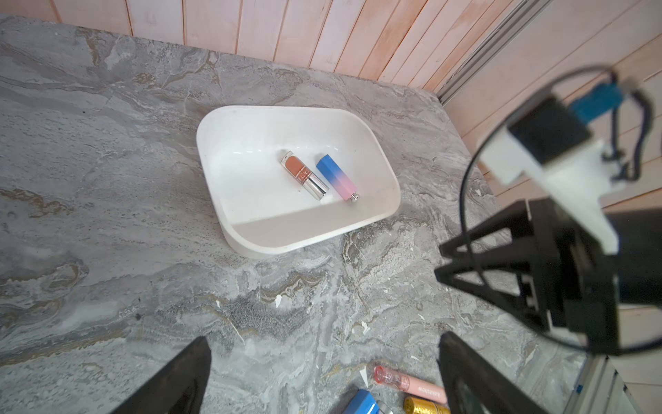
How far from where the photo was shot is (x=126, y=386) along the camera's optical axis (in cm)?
18.2

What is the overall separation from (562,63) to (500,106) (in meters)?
0.128

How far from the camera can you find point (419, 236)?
40.4 centimetres

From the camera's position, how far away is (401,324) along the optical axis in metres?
0.318

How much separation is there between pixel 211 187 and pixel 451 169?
0.532 metres

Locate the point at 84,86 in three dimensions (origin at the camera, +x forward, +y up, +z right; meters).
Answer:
(0.260, 0.132, -0.270)

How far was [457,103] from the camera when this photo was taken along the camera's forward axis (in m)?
0.700

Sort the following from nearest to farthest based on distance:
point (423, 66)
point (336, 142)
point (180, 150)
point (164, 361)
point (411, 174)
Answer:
point (164, 361) → point (180, 150) → point (336, 142) → point (411, 174) → point (423, 66)

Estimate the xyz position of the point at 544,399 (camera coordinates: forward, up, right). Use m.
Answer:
(0.380, -0.290, 0.362)

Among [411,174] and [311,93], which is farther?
[411,174]

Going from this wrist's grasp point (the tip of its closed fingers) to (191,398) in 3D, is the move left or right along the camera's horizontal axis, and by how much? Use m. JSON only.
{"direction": "left", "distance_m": 0.047}

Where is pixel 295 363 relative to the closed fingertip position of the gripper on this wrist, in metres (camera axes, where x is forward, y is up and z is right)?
(0.146, -0.098, -0.030)

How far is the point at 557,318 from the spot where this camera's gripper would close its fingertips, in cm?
15.4

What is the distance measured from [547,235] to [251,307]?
0.255 meters

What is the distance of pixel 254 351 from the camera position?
0.230m

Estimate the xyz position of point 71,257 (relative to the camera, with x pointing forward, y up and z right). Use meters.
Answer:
(0.198, -0.037, -0.217)

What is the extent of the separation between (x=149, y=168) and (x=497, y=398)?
1.051 ft

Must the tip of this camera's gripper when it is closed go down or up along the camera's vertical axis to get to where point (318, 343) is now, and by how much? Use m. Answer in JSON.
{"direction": "down", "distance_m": 0.088}

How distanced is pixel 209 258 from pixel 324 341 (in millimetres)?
153

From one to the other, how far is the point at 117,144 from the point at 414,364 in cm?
42.9

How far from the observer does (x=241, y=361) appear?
0.222 metres

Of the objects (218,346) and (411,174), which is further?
(411,174)

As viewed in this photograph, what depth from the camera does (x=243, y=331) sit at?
0.232 meters

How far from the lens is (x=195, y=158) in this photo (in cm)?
28.2

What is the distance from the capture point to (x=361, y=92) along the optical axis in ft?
1.665

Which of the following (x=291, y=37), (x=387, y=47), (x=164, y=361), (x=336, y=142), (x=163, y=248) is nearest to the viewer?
(x=164, y=361)

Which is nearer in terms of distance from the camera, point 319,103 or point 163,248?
point 163,248
